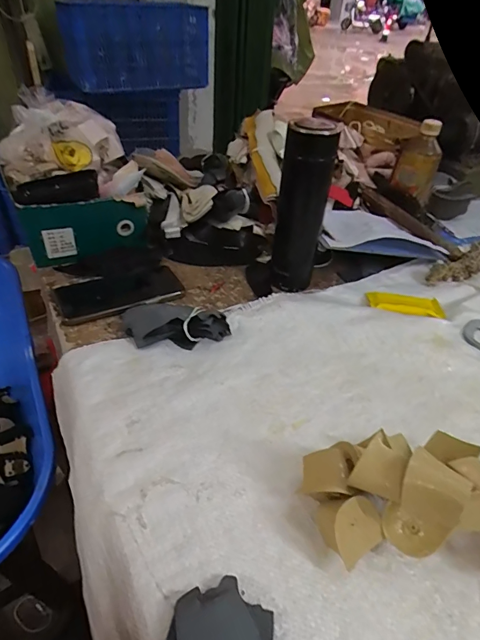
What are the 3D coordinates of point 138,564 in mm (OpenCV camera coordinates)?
(-77, 185, 301)

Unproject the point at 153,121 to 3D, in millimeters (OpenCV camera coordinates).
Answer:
(-456, -1049, 2098)

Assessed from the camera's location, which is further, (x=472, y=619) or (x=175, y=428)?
(x=175, y=428)

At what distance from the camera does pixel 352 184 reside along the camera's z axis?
28.76 inches

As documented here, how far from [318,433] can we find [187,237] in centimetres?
39.3

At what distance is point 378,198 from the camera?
0.738 meters

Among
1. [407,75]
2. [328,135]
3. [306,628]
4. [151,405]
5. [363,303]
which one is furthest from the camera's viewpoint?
[407,75]

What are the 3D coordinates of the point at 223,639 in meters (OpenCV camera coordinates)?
(-0.011, 0.207, 0.257)

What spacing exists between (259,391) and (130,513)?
0.178m

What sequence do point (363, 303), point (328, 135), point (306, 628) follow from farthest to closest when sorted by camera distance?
point (363, 303) > point (328, 135) > point (306, 628)

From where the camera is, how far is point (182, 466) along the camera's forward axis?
36.2cm

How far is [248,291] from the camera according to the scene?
0.602m

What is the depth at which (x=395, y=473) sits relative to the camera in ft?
0.943

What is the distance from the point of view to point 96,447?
1.206 feet

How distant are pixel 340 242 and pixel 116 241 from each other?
1.124 ft

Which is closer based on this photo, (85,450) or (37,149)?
(85,450)

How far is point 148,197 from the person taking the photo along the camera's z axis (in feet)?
2.276

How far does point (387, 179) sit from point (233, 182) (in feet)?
1.006

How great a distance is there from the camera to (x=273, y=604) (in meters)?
0.290

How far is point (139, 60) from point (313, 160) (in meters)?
2.278

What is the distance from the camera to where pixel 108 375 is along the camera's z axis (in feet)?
1.442

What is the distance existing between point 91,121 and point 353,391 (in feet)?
1.907

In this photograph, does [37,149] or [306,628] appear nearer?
[306,628]
